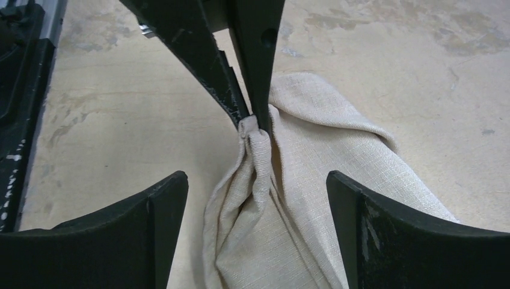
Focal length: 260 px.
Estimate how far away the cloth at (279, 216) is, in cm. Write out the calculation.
True size ≈ 16.5 cm
Edges: (205, 274), (387, 133)
Apparent size = sqrt((387 - 205)^2 + (274 - 133)^2) = 230 px
Depth = focal length * true size / apparent size = 260 * 16.5 / 230 = 18.7 cm
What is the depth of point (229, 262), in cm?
16.7
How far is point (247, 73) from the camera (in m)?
0.125
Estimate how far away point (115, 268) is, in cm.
7.5
